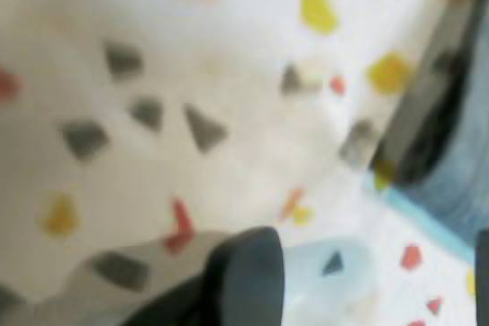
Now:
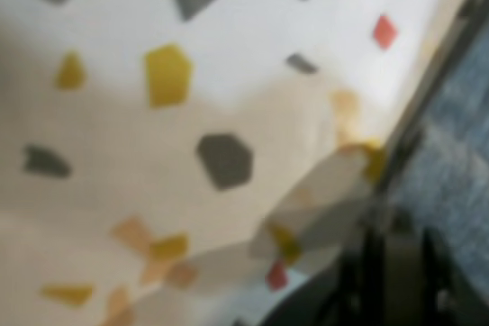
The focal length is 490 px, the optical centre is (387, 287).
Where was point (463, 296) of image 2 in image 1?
on the gripper
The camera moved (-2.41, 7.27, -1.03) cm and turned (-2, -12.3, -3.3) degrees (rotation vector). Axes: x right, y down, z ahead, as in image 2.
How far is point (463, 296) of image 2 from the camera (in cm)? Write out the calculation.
Same point in image 1: it moves with the camera, so can't triangulate
Depth ≈ 9.8 cm
